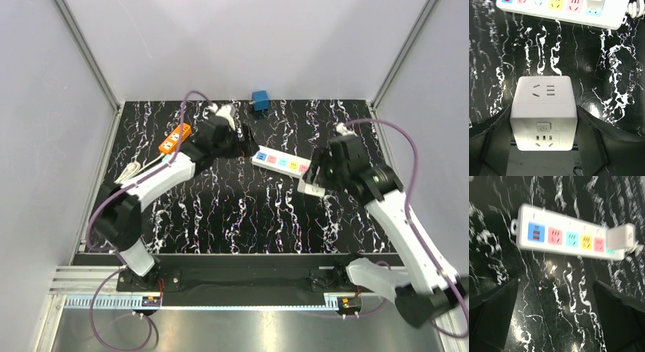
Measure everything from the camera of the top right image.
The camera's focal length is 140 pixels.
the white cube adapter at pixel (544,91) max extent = 8 centimeters
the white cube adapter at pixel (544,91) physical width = 6 centimeters
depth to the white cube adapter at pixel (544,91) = 14 centimeters
